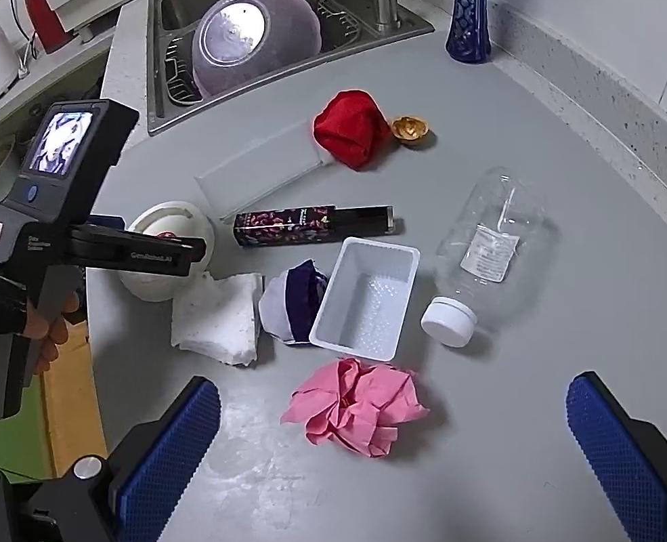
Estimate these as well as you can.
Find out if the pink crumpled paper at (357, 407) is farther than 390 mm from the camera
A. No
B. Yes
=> A
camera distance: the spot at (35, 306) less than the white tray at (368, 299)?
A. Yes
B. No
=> A
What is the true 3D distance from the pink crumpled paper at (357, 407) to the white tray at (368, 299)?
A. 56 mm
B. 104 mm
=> B
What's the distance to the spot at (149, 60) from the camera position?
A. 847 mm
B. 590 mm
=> B
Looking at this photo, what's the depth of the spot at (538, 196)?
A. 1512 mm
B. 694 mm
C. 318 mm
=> C
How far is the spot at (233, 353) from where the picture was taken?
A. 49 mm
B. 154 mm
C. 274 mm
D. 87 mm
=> C
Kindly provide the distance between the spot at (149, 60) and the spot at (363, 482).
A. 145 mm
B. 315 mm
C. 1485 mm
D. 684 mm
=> D
